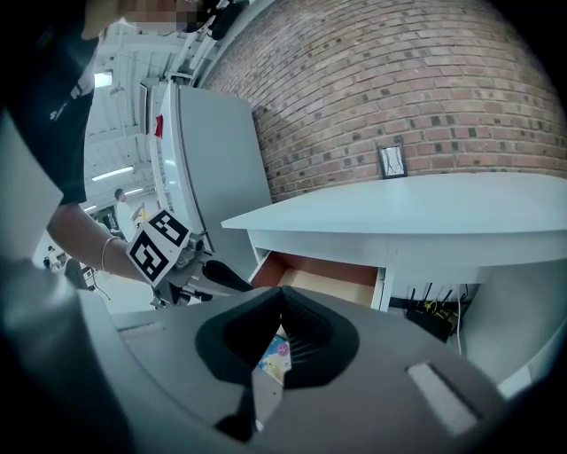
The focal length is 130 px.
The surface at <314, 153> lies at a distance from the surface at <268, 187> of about 43.6 cm.
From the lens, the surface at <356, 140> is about 54.0 cm away.
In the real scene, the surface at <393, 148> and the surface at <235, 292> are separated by 74.4 cm, point to point.
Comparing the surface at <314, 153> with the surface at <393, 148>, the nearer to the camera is the surface at <393, 148>.
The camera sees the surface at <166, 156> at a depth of 56.7 cm.
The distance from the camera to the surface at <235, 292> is 18.4 cm.
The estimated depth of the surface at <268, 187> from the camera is 100.9 cm.
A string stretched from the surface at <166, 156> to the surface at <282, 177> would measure 73.3 cm.
